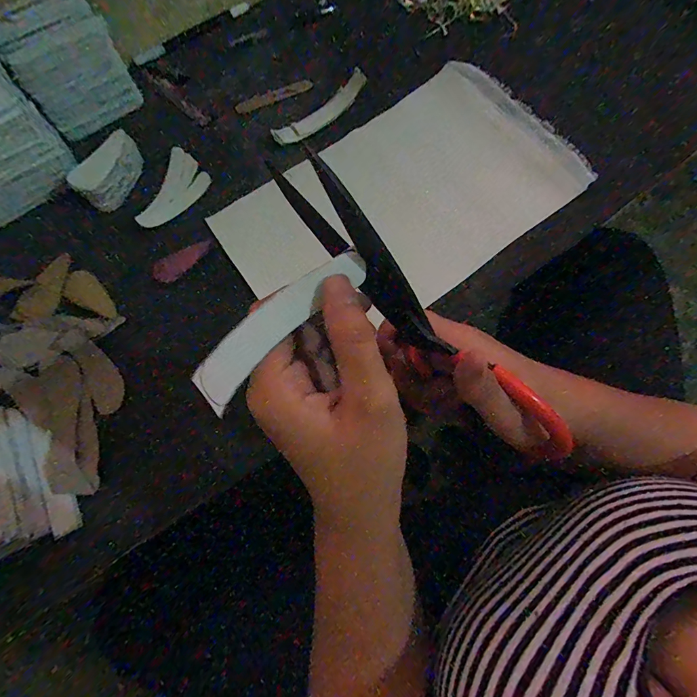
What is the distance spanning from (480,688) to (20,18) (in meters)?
0.59

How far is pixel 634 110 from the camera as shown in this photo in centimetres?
32.2

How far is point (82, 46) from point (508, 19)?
446 millimetres

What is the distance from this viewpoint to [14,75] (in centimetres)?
35.7

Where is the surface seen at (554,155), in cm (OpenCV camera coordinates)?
(20.5, -19.2, 39.7)

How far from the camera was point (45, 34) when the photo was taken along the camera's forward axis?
1.171 ft

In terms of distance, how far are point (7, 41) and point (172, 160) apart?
0.498ft

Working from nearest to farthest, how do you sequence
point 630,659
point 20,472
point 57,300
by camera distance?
point 630,659 → point 20,472 → point 57,300

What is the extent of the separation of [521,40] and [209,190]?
0.37m

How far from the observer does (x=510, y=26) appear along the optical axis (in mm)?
446

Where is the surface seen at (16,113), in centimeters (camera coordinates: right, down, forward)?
(-30.5, -21.6, 36.7)

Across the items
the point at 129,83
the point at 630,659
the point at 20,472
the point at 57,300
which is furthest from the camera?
the point at 129,83

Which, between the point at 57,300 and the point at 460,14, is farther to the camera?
the point at 460,14

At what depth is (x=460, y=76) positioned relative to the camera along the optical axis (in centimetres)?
42.7

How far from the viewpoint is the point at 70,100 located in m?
0.39

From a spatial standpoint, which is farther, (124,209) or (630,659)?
(124,209)

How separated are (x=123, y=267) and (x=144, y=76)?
23.0 centimetres

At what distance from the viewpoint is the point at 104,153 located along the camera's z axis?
369mm

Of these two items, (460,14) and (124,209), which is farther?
(460,14)

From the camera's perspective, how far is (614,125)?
344mm

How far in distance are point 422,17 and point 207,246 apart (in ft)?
1.16

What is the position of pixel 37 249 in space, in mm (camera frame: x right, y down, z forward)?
(-301, -96, 387)

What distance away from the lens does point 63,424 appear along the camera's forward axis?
0.33 m
